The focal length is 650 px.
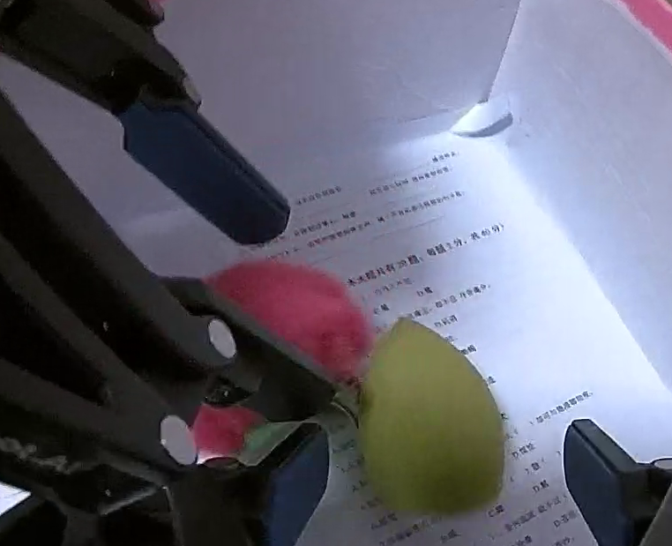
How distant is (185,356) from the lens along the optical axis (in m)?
0.099

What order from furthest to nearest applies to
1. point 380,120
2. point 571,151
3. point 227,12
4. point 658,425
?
point 380,120
point 571,151
point 658,425
point 227,12

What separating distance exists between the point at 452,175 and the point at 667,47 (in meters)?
0.112

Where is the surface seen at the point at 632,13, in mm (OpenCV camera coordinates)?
(91, -83, 180)

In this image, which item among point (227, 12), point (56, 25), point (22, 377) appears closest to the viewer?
point (22, 377)

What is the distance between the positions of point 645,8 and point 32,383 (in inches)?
7.59

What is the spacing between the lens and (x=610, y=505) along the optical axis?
0.101m

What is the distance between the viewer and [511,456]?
20.5cm

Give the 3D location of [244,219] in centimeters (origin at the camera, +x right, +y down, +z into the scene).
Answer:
(-2.5, -1.5, 17.8)

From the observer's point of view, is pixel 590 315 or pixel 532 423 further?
pixel 590 315

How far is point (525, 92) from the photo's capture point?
0.247 m

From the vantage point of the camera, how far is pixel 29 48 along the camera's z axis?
125 mm

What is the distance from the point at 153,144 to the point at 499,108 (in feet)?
0.533

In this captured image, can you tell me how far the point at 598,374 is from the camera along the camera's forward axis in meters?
0.221

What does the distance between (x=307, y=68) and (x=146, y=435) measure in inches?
6.50

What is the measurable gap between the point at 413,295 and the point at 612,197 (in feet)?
0.265

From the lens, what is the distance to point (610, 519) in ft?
0.333

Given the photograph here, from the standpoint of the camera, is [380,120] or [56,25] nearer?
[56,25]

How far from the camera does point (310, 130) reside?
0.805ft

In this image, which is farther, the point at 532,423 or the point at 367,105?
the point at 367,105

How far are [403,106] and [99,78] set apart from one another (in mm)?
144

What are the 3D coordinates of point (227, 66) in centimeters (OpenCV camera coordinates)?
(-3.6, -6.6, 20.4)

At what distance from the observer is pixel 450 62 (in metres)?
0.245
